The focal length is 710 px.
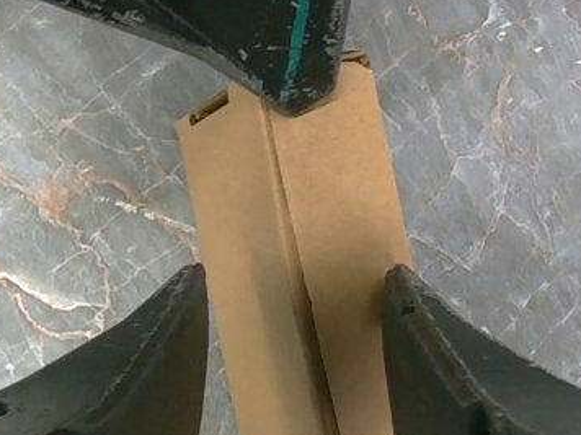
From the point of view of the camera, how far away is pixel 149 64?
0.219 metres

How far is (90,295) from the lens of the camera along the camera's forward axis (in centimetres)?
21.5

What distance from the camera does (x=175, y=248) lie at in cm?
22.2

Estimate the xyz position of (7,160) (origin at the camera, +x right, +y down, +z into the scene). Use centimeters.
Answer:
(-8.4, -1.7, 20.9)

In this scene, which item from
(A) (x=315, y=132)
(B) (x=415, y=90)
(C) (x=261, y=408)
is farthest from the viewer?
(B) (x=415, y=90)

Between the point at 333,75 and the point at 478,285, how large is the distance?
13.7cm

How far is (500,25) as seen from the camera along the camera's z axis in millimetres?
251

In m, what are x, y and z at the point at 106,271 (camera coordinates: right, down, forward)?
(-0.056, 0.016, 0.216)

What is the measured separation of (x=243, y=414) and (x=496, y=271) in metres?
0.105

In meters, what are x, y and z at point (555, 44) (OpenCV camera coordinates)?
(0.098, -0.064, 0.257)

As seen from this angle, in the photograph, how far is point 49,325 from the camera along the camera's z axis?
212 millimetres

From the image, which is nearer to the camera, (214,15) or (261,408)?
(214,15)

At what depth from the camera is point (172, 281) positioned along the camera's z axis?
0.436 feet

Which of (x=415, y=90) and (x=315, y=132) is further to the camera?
(x=415, y=90)

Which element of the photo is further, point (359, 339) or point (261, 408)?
point (261, 408)

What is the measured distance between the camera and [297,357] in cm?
15.2

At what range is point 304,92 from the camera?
0.138 m

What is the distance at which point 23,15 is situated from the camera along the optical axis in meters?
0.210

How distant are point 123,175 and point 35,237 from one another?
32 mm

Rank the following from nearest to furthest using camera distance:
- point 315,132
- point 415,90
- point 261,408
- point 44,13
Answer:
1. point 315,132
2. point 261,408
3. point 44,13
4. point 415,90

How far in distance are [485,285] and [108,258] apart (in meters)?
0.129

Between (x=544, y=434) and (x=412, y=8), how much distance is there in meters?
0.202

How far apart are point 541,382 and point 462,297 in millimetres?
163
